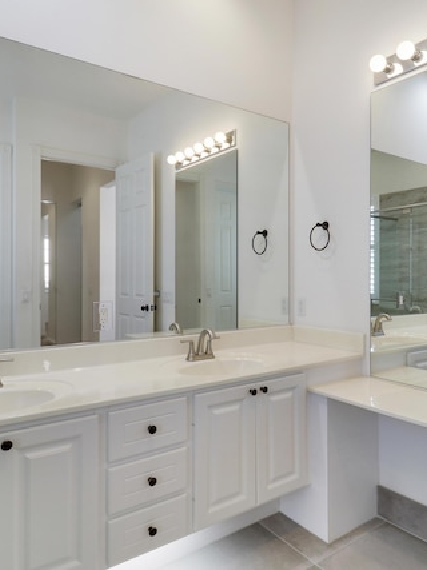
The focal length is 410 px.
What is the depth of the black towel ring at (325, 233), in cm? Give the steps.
Edges: (319, 221), (319, 252)
Real size ≈ 17.8 cm
Apparent size = 252 − 221 = 31 px
Depth = focal length × real size ÷ apparent size = 410 × 17.8 ÷ 31 = 235.4 cm
